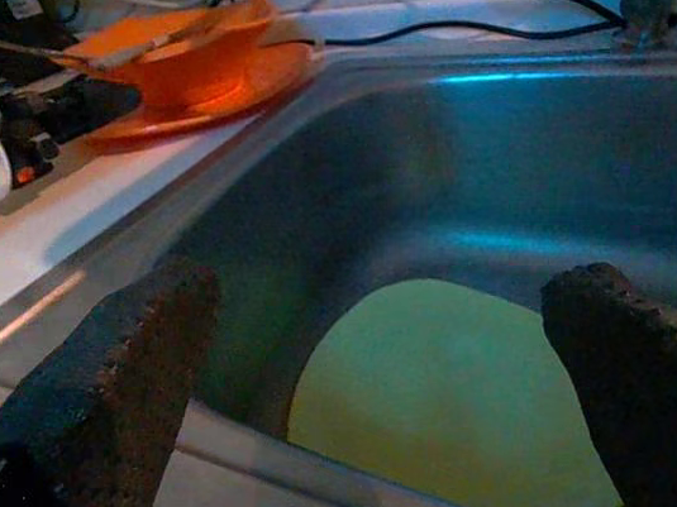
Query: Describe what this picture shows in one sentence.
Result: Two dark gripper fingers reach over a metal sink with a pale green round plate in it, while an orange bowl sits on an orange plate on the counter nearby.
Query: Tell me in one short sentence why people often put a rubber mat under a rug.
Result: A rubber mat helps keep the rug from slipping on the floor.
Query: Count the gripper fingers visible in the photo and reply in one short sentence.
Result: There are two gripper fingers visible.
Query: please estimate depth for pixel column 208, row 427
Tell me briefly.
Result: It's roughly 0.163 m from the lens.
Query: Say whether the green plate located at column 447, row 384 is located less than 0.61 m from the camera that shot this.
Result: Yes
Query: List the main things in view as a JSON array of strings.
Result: ["metal sink", "pale green round plate", "orange bowl", "orange plate", "black cable", "white counter", "dark gripper fingers"]
